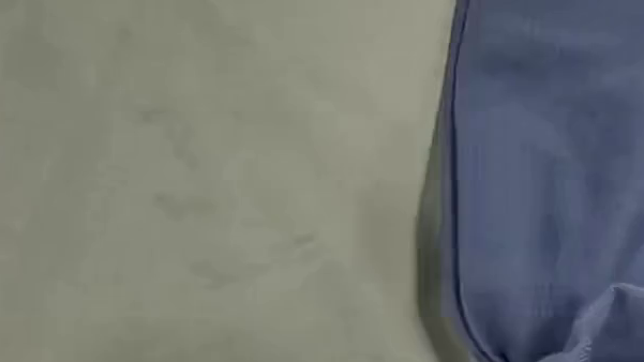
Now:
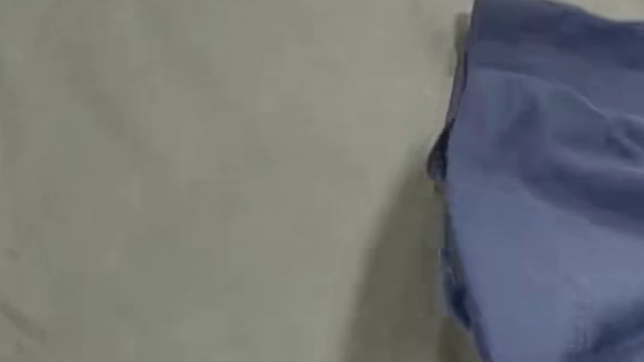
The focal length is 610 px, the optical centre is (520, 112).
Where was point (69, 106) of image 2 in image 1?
out of view
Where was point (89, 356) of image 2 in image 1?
[19, 18]
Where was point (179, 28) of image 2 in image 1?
out of view
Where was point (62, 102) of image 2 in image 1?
out of view
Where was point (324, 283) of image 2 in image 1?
out of view
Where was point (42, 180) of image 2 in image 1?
out of view
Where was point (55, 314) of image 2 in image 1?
out of view
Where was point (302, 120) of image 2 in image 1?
out of view
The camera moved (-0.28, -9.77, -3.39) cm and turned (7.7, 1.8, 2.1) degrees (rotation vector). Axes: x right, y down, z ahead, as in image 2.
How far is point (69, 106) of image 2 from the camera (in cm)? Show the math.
In image 1: out of view, so can't triangulate
Estimated depth ≈ 24.8 cm
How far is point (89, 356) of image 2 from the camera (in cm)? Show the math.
In image 1: (19, 18)
Lens distortion: too large to triangulate
Estimated depth ≈ 18.4 cm
